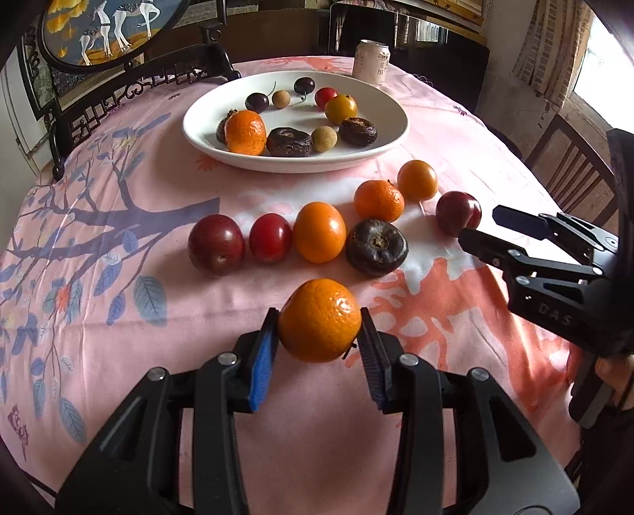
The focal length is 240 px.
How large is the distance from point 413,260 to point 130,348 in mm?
211

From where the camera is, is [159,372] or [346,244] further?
[346,244]

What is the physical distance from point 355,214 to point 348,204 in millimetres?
12

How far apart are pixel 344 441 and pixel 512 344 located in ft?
0.467

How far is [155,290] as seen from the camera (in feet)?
0.470

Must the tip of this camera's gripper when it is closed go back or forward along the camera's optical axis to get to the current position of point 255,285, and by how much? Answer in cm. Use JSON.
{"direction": "forward", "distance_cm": 2.3}

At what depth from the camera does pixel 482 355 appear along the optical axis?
13.0 centimetres

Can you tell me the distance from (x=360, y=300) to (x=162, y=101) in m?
0.486

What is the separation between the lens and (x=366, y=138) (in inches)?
8.78

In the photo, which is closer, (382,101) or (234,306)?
(234,306)

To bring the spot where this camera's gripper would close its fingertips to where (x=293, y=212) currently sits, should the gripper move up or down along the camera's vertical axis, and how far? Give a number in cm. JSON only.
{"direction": "up", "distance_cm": 6.5}

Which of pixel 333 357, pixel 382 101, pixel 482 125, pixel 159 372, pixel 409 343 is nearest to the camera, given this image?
pixel 159 372

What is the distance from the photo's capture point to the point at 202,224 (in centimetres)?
13.5

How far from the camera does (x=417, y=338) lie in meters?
0.139

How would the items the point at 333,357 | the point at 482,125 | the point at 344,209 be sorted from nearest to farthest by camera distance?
the point at 333,357 < the point at 344,209 < the point at 482,125

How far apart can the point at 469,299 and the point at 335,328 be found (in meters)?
0.122

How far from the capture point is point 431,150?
256 millimetres

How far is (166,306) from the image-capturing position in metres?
0.139

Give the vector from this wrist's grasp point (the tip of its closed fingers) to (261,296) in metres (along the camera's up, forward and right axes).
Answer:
(0.007, 0.019, -0.035)

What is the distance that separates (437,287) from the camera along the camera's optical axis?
0.526 feet

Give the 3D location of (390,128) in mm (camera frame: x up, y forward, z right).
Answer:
(140, 242, 83)

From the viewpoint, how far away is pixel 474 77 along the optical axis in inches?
35.95

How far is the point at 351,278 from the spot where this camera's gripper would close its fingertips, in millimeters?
41

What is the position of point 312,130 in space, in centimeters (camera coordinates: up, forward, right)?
(13.6, 24.9, -0.6)

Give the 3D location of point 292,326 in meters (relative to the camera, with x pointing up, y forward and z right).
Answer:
(-0.031, 0.098, -0.010)

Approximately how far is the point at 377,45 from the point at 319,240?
0.414 meters

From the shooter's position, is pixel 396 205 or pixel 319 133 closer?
pixel 396 205
